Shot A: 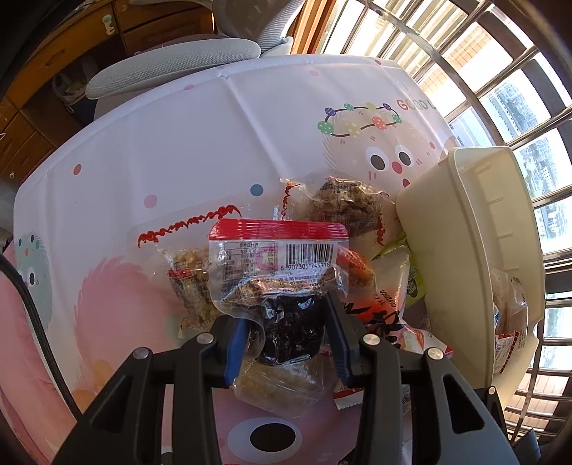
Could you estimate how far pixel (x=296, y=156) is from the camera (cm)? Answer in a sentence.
The camera is 18.4cm from pixel (x=296, y=156).
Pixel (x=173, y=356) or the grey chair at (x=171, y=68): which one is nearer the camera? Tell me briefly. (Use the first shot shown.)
Pixel (x=173, y=356), it seems.
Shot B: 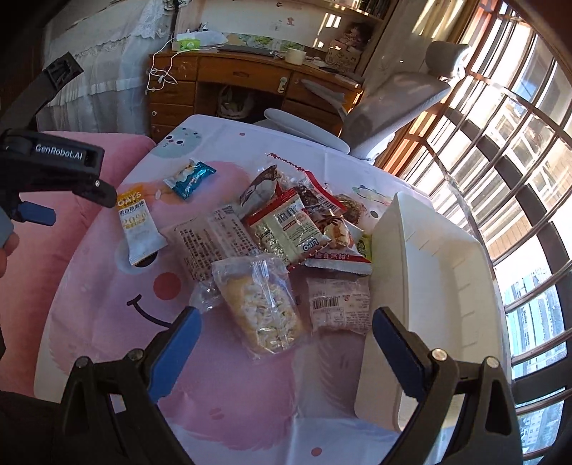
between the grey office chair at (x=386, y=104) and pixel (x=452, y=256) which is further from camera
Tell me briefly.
Farther: the grey office chair at (x=386, y=104)
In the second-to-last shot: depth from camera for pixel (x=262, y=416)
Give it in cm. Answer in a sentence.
Its depth is about 14.3cm.
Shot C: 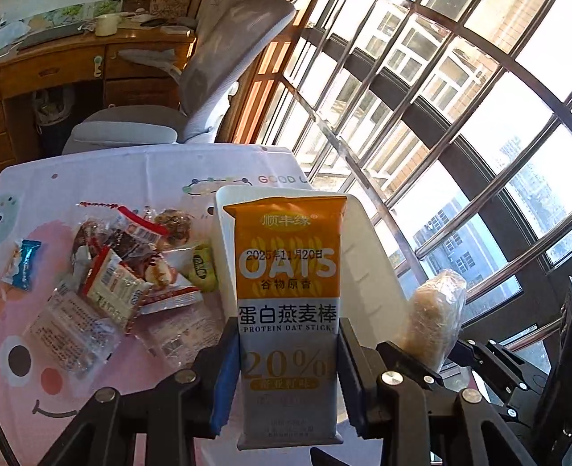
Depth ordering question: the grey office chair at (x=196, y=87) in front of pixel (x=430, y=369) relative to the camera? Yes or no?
no
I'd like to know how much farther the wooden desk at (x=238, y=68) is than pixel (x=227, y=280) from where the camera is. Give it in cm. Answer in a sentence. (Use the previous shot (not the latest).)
It's 59.4cm farther away.
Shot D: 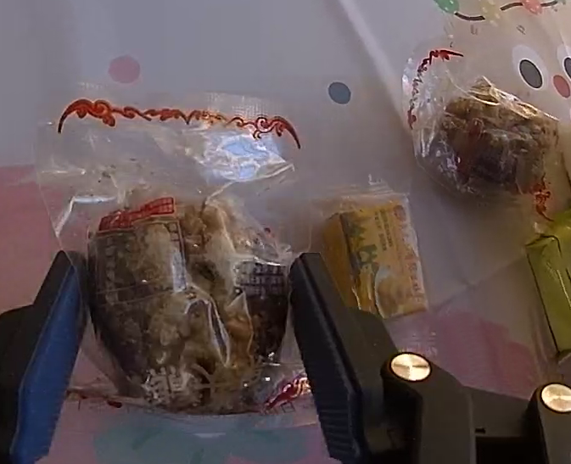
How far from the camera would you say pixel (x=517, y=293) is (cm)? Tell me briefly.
Close to 22.1cm.
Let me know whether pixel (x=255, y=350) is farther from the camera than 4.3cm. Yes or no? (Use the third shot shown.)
yes
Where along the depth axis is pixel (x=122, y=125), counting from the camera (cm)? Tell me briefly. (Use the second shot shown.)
92.5cm from the camera.
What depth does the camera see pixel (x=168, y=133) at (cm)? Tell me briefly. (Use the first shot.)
Roughly 16.6cm.
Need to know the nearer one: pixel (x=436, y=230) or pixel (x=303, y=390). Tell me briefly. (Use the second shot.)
Closer: pixel (x=303, y=390)
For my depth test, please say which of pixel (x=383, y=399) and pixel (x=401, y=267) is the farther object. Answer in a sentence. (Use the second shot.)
I'd go with pixel (x=401, y=267).
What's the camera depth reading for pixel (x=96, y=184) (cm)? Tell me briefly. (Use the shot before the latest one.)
38.5cm, roughly.
